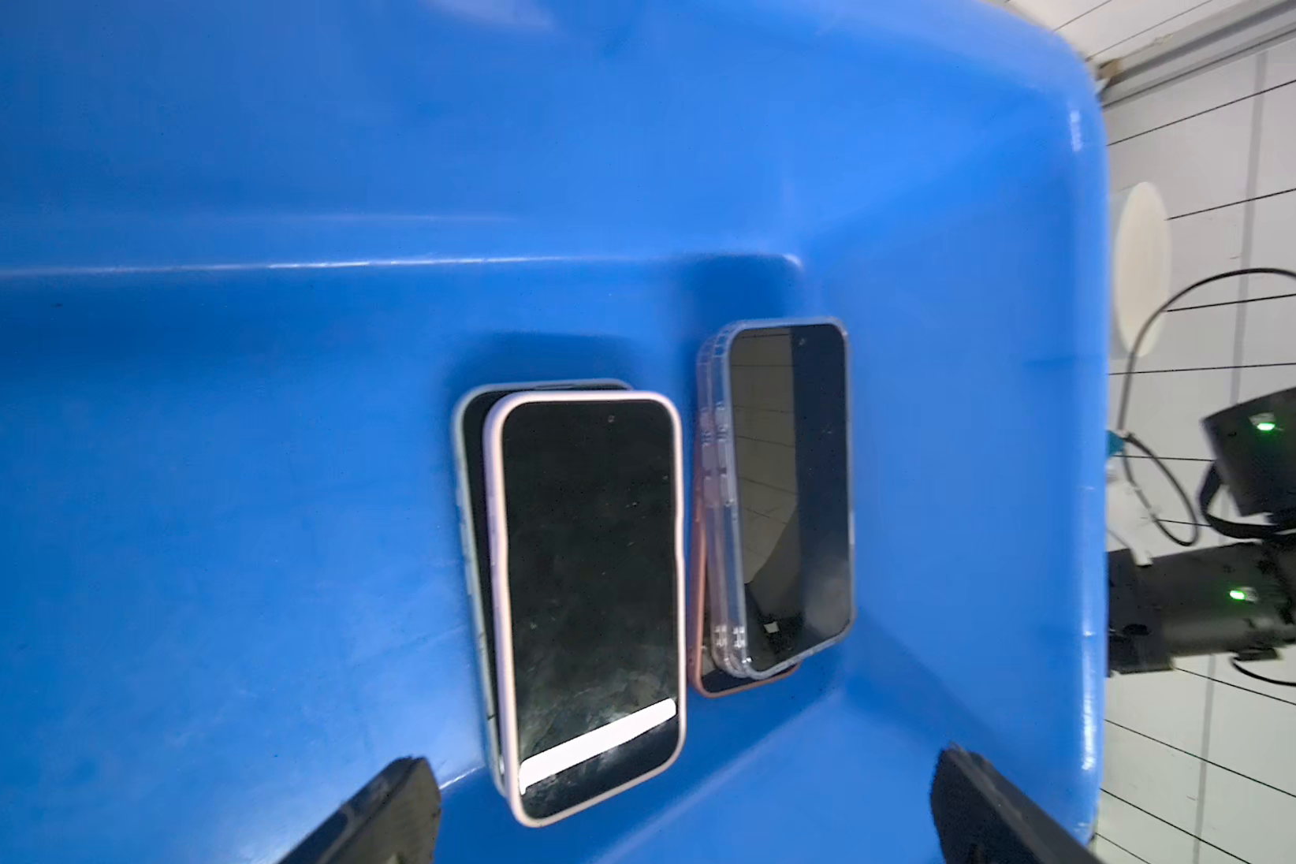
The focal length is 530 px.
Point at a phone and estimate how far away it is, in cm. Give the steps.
Position in the image: (582, 451)
Opposite edges: (580, 391), (596, 802)
Span in pixels = √((596 - 580)² + (802 - 391)²) = 411 px
True span ≈ 14.8 cm
Depth = focal length · true span / span in pixels = 530 · 14.8 / 411 = 19.1 cm
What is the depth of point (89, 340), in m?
0.14
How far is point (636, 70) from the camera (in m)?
0.12
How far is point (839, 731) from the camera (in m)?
0.29
